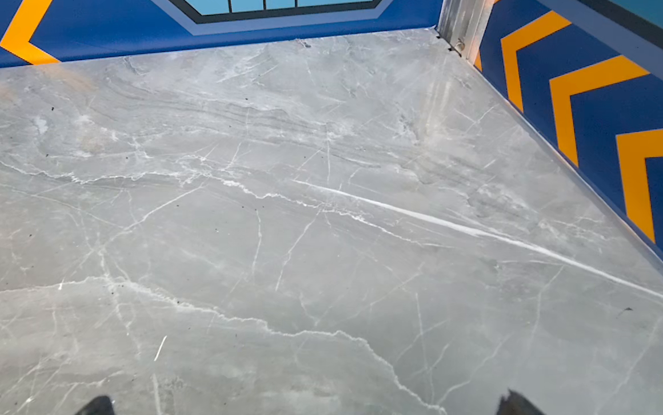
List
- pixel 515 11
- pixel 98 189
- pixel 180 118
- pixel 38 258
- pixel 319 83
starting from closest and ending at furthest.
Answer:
pixel 38 258
pixel 98 189
pixel 180 118
pixel 319 83
pixel 515 11

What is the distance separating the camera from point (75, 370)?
0.177 meters

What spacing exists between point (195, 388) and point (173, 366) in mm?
16

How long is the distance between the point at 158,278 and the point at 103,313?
1.21 inches

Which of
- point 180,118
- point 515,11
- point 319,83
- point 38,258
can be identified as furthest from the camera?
point 515,11

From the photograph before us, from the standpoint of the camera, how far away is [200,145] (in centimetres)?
28.5

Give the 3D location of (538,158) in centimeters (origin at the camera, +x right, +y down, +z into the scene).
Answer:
(15.2, -3.4, 29.4)

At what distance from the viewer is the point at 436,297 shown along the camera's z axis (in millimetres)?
214

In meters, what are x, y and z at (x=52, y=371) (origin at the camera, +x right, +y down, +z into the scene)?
(-0.132, 0.072, 0.176)

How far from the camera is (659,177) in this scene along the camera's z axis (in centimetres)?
29.8

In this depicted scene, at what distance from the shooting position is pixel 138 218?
0.238 meters

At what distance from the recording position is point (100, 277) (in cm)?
20.9

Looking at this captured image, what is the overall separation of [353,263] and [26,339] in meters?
0.172

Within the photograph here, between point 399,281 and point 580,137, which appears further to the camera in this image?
point 580,137

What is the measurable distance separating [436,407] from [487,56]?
399 mm

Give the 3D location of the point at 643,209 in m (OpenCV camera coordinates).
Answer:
(0.240, 0.001, 0.314)

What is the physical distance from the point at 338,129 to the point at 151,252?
16.3cm

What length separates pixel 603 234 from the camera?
0.249 m

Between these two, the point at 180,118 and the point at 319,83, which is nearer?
the point at 180,118

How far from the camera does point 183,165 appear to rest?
271mm

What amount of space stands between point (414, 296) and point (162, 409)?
0.133 m

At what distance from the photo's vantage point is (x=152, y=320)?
7.69 inches

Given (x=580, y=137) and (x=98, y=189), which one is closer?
(x=98, y=189)
